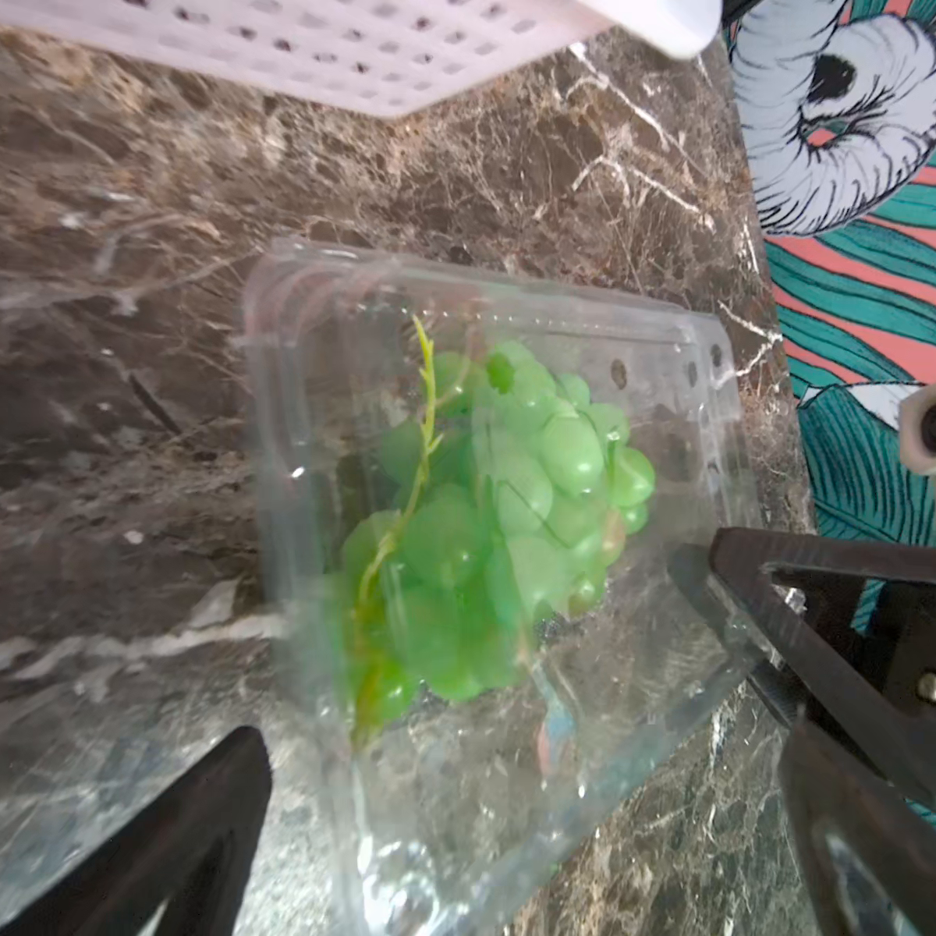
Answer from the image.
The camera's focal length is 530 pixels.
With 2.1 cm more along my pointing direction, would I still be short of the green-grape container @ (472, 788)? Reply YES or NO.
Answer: YES
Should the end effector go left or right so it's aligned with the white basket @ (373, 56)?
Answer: Left
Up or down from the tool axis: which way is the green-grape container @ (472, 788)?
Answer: Down
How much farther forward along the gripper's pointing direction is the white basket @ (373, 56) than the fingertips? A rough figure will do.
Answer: ~4 in
